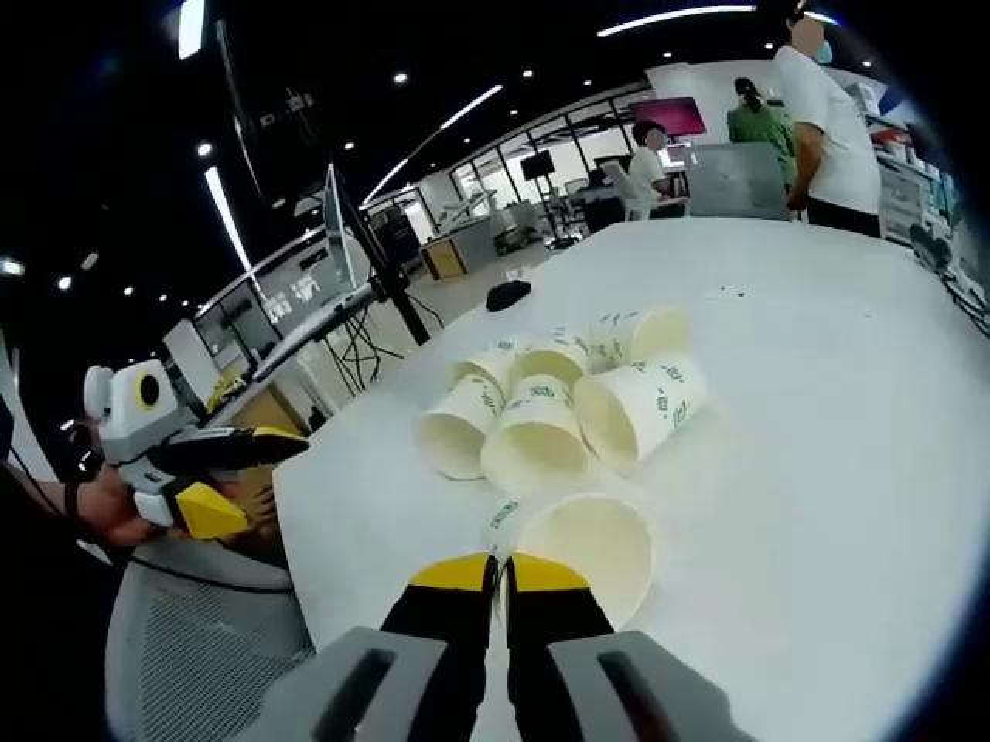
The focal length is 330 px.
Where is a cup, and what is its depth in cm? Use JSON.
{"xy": [452, 432], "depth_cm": 25.7}
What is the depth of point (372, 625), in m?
0.186
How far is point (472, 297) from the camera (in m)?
3.508
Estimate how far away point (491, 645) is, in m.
0.152
